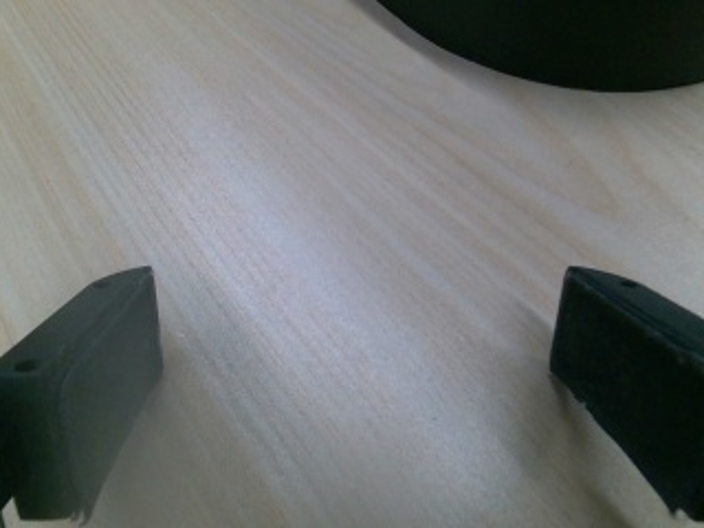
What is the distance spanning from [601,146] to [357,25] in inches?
3.24

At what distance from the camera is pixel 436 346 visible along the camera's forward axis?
0.105 metres

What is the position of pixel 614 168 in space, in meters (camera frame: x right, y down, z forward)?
(0.069, -0.025, 0.132)

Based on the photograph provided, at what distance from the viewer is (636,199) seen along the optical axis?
12.8 centimetres

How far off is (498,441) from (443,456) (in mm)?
12

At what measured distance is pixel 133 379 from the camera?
7.6cm

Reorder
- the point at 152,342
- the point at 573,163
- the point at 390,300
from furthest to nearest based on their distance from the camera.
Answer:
the point at 573,163 > the point at 390,300 > the point at 152,342

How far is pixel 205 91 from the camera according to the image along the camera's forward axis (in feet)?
0.450

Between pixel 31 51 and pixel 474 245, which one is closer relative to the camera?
pixel 474 245

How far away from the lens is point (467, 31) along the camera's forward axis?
14.4 centimetres

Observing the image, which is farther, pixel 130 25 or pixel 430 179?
pixel 130 25

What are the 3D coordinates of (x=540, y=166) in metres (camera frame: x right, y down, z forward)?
(0.050, -0.026, 0.131)

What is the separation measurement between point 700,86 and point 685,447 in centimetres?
13.0

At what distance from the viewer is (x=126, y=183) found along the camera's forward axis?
12.0 centimetres

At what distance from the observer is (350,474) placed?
9.1 cm

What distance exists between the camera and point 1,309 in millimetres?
101

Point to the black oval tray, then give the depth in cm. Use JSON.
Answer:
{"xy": [595, 42], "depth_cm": 13.6}
